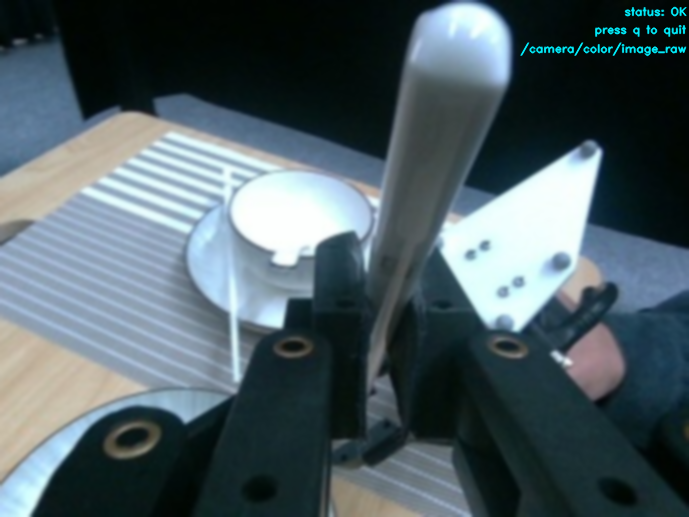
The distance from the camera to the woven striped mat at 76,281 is 383 millimetres.
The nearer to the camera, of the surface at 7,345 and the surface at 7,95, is the surface at 7,345.
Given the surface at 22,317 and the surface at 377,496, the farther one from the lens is the surface at 22,317.
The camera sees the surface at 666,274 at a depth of 1365 millimetres.
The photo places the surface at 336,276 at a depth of 91 millimetres.
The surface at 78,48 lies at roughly 1271 millimetres from the camera.
